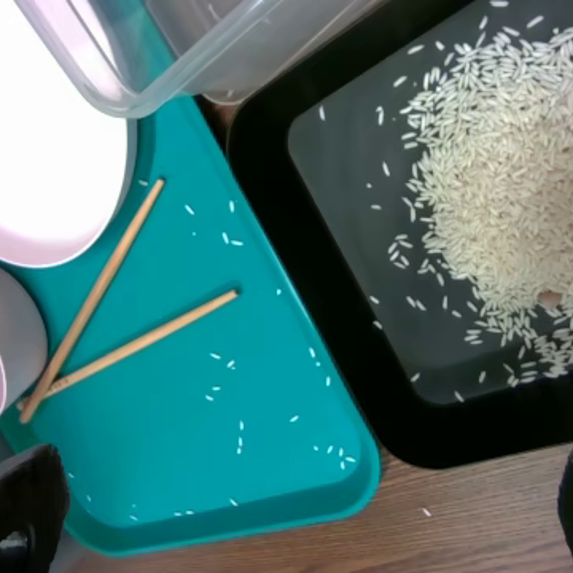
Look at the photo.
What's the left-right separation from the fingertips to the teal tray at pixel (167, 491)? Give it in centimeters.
left: 10.6 centimeters
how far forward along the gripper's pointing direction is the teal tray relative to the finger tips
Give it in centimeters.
20.6 centimeters
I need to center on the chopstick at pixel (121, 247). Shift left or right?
left
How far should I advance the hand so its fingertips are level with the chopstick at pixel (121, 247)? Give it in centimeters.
21.8 centimeters
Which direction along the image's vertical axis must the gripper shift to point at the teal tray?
down
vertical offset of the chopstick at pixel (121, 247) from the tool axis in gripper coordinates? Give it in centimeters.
down: 3.7 centimeters
